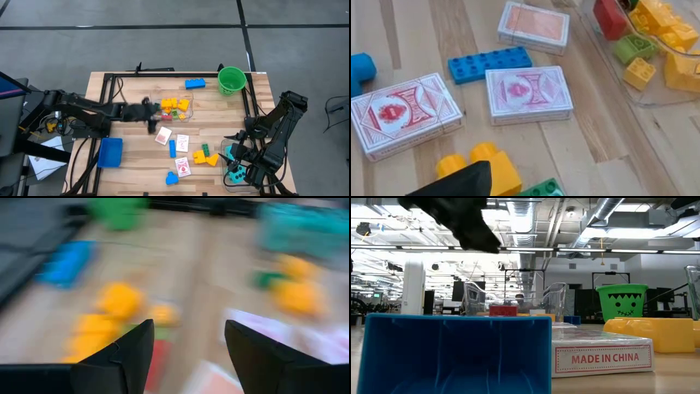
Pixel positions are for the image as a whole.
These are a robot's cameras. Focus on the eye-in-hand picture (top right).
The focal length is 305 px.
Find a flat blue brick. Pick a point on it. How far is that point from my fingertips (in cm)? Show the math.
Where the fingertips would meet: pixel (601, 173), depth ≈ 10.9 cm
Flat blue brick: pixel (492, 63), depth ≈ 36.8 cm
Ahead = object depth − fingertip depth = 36.8 − 10.9 = 25.9 cm
Right of the fingertips ≈ -10.7 cm
Down from the fingertips ≈ -8.9 cm
Distance = √(ahead² + right² + down²) = √(25.9² + (-10.7)² + (-8.9)²) = 29.4 cm
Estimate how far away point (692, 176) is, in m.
0.357
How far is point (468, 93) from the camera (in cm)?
35.0
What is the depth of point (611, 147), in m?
0.354
